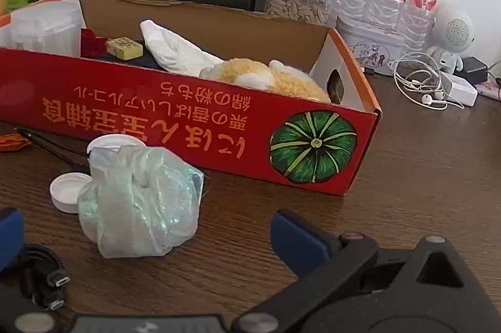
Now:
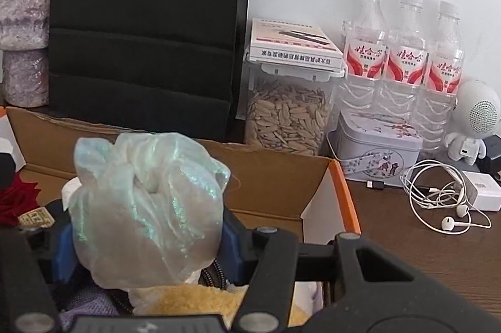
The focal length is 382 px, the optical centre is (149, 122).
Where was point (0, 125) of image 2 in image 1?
[73, 1]
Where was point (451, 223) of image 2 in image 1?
[430, 100]
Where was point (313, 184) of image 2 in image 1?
[317, 47]
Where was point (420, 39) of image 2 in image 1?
out of view
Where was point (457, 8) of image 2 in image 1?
out of view
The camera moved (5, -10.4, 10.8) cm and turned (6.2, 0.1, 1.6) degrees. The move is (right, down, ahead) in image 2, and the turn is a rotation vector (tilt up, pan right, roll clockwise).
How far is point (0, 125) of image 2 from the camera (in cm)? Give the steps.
In image 1: (73, 1)
Lens distortion: too large to triangulate
Estimated depth ≈ 36.8 cm
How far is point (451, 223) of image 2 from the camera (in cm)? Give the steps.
In image 1: (430, 100)
Lens distortion: too large to triangulate
Estimated depth ≈ 29.6 cm
